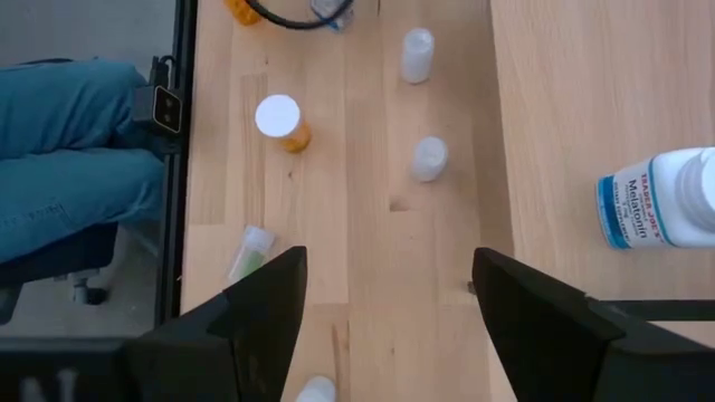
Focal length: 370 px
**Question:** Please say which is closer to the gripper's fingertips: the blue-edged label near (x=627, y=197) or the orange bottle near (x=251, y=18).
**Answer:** blue-edged label

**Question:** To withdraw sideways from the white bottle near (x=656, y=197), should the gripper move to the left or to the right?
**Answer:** left

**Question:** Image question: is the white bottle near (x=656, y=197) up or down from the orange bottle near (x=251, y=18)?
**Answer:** down

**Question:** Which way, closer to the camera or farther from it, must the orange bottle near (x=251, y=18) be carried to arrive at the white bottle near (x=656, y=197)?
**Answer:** closer

